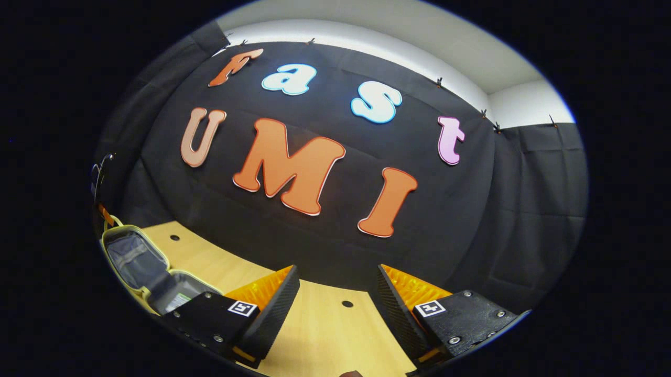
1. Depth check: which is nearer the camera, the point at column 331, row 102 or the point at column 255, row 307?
point at column 255, row 307
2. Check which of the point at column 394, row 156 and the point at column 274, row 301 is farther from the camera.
point at column 394, row 156
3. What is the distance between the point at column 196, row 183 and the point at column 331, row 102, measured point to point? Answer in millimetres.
678
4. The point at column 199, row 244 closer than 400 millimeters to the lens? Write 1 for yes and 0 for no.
0
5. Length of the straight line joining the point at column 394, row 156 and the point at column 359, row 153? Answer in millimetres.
139
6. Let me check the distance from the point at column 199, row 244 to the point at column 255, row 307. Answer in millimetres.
782
